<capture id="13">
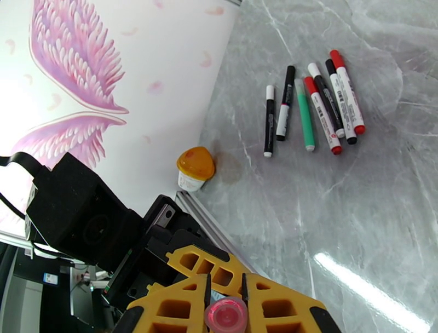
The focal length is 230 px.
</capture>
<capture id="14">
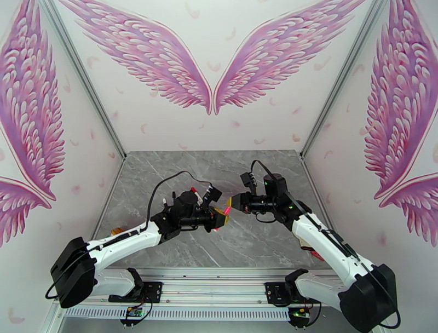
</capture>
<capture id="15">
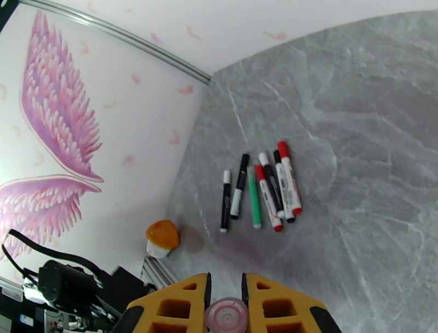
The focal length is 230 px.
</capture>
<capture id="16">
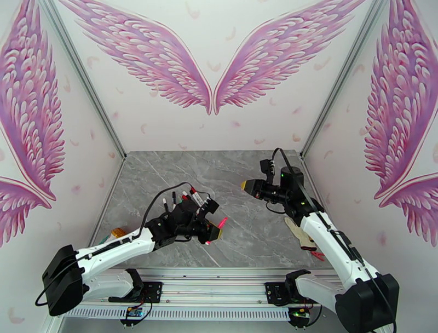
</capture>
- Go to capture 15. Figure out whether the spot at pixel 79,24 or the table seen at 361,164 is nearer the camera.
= table seen at 361,164
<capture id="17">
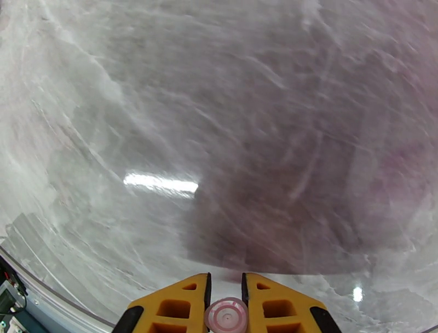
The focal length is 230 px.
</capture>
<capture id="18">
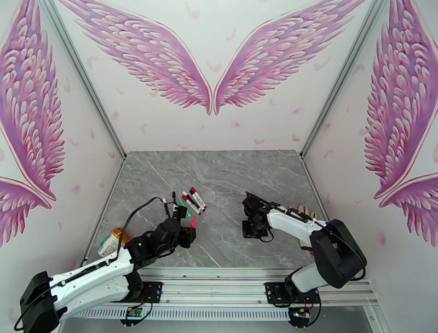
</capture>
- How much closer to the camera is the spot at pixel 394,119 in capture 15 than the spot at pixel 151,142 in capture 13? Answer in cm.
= 45.1
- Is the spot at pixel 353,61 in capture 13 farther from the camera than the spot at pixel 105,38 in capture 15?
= no
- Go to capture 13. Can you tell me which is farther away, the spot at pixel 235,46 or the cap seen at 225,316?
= spot at pixel 235,46
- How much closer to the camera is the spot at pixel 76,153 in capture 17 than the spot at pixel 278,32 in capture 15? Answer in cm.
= 42.3
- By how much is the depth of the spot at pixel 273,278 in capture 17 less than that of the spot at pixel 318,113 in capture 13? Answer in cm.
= 22.2
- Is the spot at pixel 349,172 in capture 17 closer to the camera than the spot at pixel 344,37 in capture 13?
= yes
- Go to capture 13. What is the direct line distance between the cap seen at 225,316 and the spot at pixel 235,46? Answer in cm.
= 68.4
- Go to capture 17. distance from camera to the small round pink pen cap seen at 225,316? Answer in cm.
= 6.4
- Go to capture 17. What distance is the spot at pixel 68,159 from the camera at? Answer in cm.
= 9.5
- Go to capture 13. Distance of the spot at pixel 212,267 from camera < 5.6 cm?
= no
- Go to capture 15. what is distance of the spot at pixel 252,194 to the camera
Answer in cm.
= 45.2
